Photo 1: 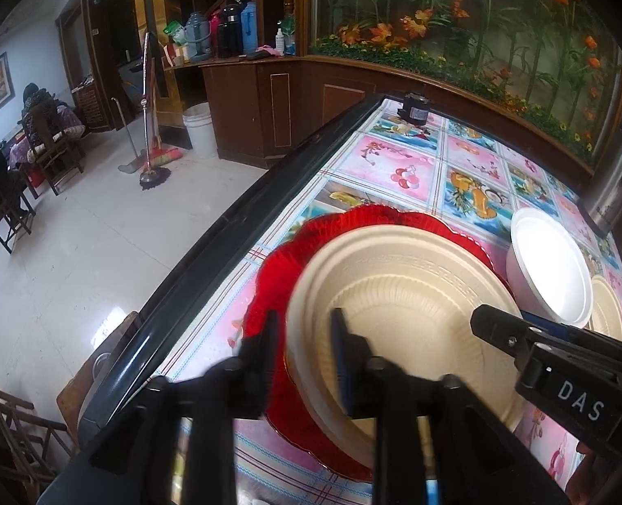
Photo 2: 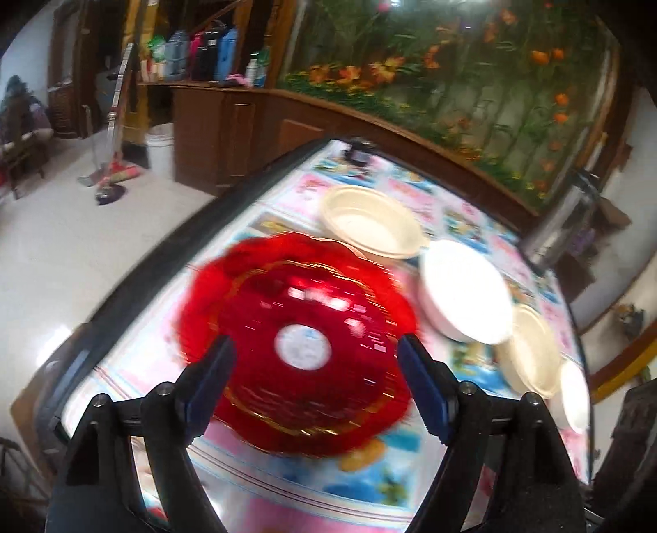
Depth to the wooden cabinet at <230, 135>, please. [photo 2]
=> That's 125.0 centimetres.
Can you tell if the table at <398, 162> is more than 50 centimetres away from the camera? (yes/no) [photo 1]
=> no
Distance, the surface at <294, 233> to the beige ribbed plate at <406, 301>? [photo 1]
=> Just about 13.0 centimetres.
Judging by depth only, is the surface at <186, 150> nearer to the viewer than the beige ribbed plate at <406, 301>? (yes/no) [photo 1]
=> no
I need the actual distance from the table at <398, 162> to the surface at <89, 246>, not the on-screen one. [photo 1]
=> That's roughly 173.2 centimetres.
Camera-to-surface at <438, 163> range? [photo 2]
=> About 109.6 centimetres.
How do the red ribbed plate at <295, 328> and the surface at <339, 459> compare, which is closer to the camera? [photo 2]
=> Should be the surface at <339, 459>.
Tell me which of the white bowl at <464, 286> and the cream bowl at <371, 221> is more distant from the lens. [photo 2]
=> The cream bowl is the farther one.
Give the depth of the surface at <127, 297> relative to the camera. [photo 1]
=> About 96.0 centimetres.
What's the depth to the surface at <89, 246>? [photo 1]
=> Estimated at 113.9 centimetres.
